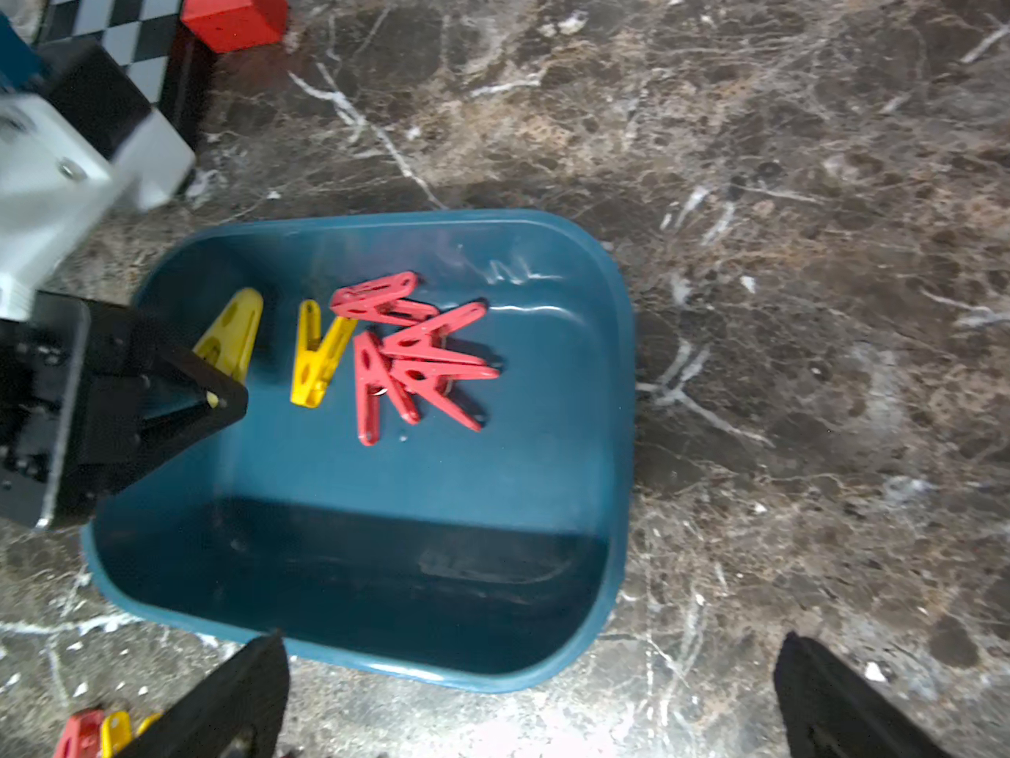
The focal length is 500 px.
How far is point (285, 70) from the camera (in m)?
0.34
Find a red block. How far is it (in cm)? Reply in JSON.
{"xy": [235, 6], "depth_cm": 32.2}
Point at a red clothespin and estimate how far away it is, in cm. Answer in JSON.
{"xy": [371, 367], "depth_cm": 26.6}
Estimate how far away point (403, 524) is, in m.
0.25
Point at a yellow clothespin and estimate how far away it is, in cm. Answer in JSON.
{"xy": [317, 354], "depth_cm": 27.1}
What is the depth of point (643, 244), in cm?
25.2
